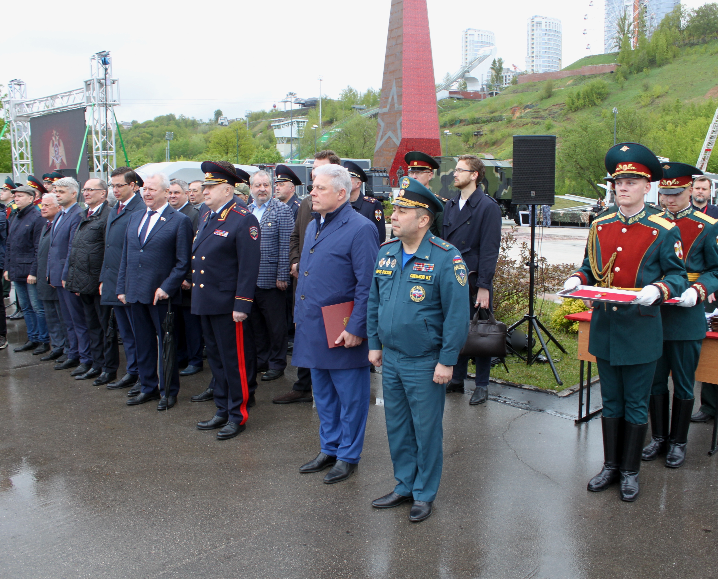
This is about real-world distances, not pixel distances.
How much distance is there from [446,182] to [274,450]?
2635 centimetres

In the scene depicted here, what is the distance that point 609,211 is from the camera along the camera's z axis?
174 inches

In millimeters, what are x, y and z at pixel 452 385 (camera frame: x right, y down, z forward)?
(915, 935, 5754)

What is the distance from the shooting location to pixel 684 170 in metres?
4.30

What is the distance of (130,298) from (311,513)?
2.90 meters

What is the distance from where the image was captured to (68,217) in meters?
6.69

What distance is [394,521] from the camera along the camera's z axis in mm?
3389

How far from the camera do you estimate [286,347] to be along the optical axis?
6676 mm

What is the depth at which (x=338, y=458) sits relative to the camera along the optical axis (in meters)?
4.01

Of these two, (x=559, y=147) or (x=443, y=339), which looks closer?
(x=443, y=339)

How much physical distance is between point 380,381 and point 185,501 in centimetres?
312

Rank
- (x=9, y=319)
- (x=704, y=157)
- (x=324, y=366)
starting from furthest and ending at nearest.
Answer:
(x=704, y=157) > (x=9, y=319) > (x=324, y=366)

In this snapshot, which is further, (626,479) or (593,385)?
(593,385)

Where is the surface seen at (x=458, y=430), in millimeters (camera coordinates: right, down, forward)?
(805, 1143, 4785)

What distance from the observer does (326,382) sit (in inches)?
161

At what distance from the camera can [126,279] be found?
5.46 metres

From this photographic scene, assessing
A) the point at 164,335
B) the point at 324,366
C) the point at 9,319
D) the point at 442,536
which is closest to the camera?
the point at 442,536

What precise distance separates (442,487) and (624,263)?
5.95 ft

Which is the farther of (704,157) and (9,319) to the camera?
(704,157)

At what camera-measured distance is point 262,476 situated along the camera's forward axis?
13.1 feet

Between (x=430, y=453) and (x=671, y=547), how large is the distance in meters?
1.33

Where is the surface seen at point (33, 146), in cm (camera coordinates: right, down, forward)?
(-1153, -505, 2086)

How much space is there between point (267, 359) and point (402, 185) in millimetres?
3786
